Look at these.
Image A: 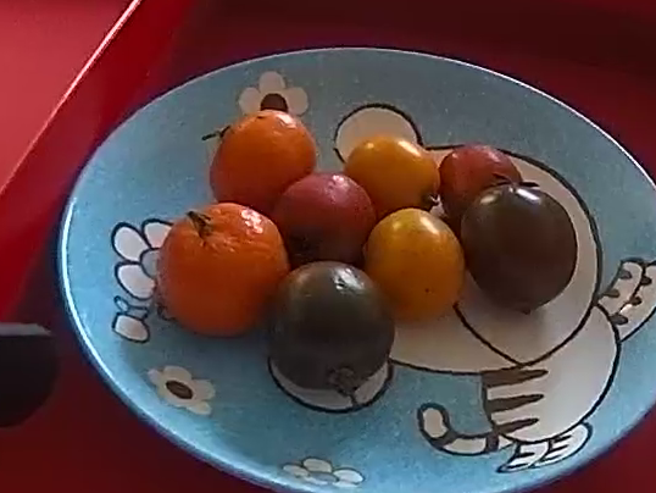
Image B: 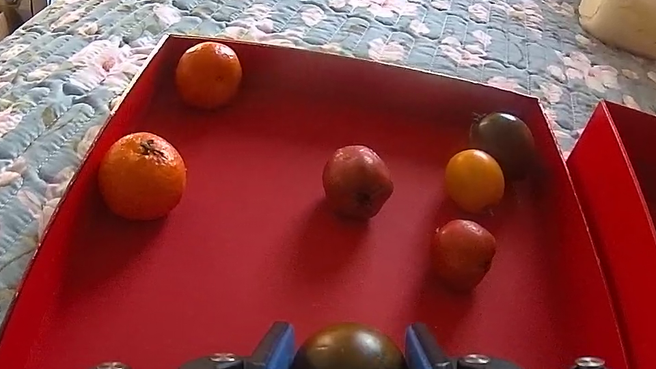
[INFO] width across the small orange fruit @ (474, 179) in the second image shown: 0.031m
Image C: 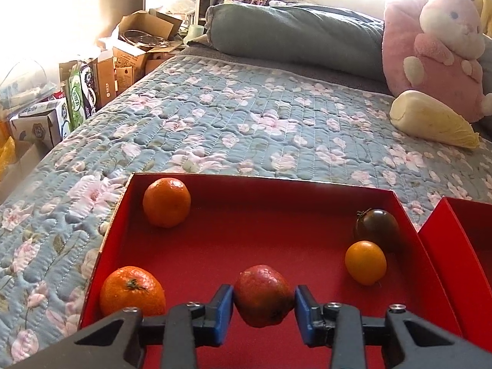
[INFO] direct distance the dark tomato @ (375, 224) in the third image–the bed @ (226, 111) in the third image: 0.275m
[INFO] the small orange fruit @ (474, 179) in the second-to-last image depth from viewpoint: 0.256m
